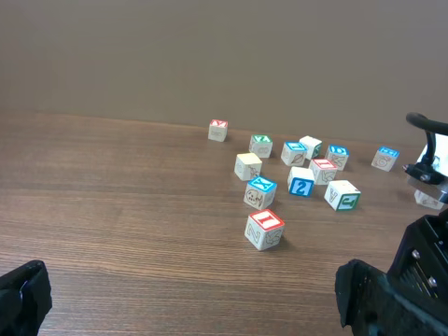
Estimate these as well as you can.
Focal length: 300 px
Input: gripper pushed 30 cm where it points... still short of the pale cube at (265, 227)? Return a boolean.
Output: false
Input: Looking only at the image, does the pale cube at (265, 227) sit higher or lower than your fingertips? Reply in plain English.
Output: The pale cube at (265, 227) is higher in the image.
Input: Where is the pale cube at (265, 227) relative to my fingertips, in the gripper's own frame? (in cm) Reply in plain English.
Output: The TCP reaches the pale cube at (265, 227) after a tool-frame translation of 7.3 cm to the right, 12.8 cm down and 19.6 cm forward.
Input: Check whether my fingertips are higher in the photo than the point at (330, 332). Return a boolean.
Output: True.
